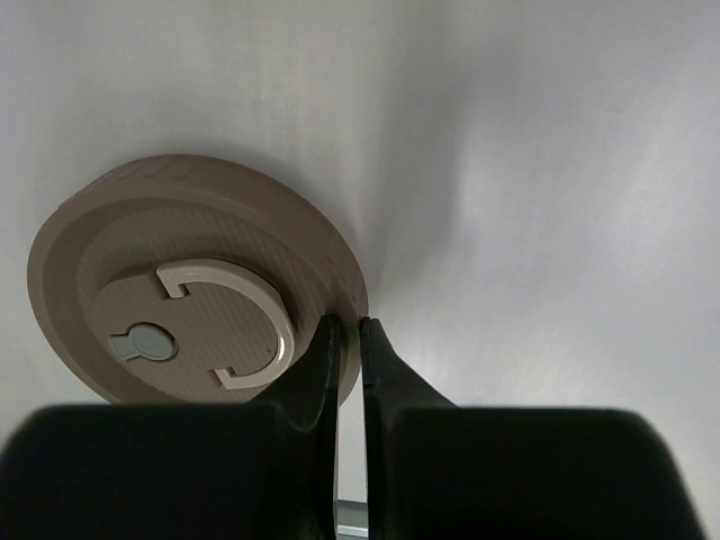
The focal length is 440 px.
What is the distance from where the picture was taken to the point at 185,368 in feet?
0.536

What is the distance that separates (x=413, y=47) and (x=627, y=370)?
14.1cm

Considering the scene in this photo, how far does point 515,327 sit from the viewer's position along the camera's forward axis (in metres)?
0.160

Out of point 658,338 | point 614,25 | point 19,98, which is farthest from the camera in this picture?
point 658,338

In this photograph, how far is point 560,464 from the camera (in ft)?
0.106

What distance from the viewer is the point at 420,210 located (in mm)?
138

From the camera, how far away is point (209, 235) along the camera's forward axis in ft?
0.450

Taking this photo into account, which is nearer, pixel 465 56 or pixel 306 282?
pixel 465 56

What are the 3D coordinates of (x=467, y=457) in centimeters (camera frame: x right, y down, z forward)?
(0.9, 1.5, 3.7)

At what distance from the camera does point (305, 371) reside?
0.325ft

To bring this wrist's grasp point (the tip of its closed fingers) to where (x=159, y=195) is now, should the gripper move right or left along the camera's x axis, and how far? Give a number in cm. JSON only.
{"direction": "left", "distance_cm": 5.6}

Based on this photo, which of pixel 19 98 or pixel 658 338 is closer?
pixel 19 98

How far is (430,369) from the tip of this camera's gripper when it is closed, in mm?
43

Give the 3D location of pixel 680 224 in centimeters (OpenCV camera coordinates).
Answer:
(9.8, -1.5, 13.3)

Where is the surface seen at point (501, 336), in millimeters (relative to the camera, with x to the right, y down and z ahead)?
(52, 23, 163)

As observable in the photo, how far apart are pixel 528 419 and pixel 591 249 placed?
0.123 m

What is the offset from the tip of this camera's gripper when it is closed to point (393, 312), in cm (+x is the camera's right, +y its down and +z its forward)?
(1.3, -0.5, 1.1)

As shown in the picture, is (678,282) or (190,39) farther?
(678,282)

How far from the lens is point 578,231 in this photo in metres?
0.137

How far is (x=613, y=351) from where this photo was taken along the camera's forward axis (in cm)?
16.2

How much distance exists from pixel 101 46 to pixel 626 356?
19.9cm

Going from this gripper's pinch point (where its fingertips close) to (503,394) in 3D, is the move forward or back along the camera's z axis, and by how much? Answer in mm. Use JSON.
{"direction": "forward", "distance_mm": 30}

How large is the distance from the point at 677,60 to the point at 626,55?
0.043 ft

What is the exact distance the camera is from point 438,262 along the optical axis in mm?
148

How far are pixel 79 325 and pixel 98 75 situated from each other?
0.292 feet

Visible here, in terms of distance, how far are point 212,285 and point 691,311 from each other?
163 millimetres

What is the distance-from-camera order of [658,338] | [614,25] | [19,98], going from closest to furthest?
[614,25] → [19,98] → [658,338]
